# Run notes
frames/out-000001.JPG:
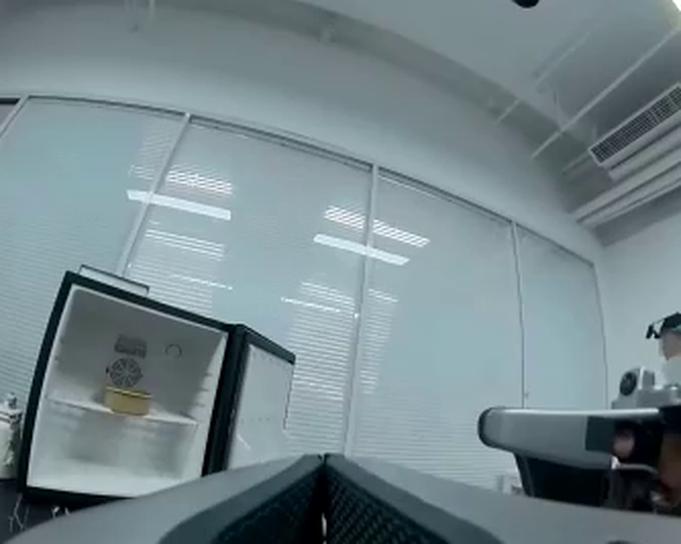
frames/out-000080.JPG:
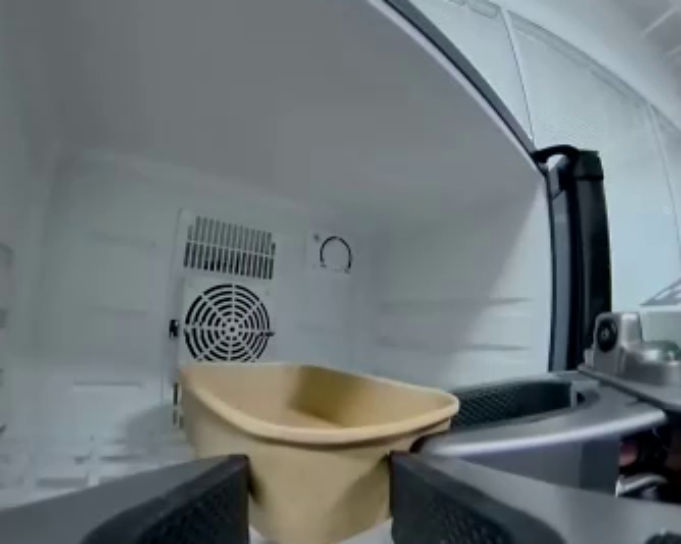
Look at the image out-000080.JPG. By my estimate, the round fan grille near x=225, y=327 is 0.8 ft from the camera.
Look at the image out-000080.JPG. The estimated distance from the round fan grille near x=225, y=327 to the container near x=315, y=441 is 0.7 ft.
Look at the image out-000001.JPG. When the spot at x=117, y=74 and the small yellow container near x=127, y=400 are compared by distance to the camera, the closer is the small yellow container near x=127, y=400.
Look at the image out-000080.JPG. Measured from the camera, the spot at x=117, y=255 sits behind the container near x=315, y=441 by 0.4 ft.
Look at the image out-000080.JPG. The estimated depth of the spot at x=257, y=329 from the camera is 0.9 ft.
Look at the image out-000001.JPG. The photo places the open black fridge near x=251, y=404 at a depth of 2.5 ft.
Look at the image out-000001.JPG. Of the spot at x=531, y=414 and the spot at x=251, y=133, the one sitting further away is the spot at x=251, y=133.
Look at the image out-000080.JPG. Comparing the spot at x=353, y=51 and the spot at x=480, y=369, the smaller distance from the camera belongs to the spot at x=353, y=51.
